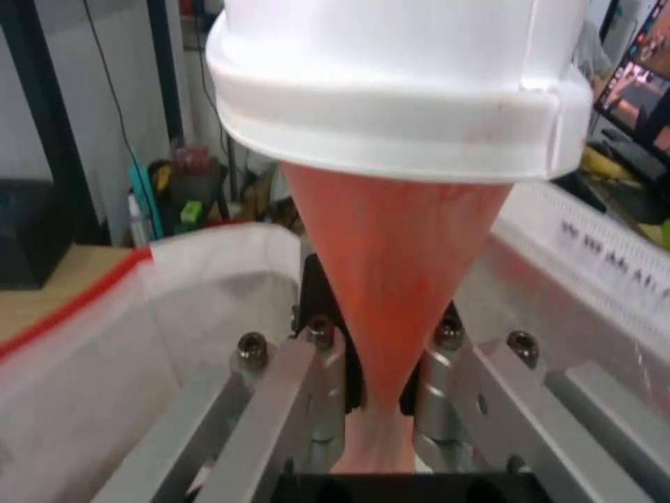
Is pixel (61,165) further back in the scene than pixel (93,168)? Write 1 for yes and 0 for no.
0
Estimate the true distance between pixel (22,321) and pixel (93,168). Give it in cm.
It comes to 41.2 cm.
Estimate the camera's range to pixel (66,277). Give it in cm.
Looks like 59.5 cm.
Is pixel (22,321) farther from the camera than pixel (555,223), or is it the other way around?
Looks like pixel (22,321).
Which is closer to the camera if you compare pixel (72,323) and pixel (69,82)?
Pixel (72,323), I think.
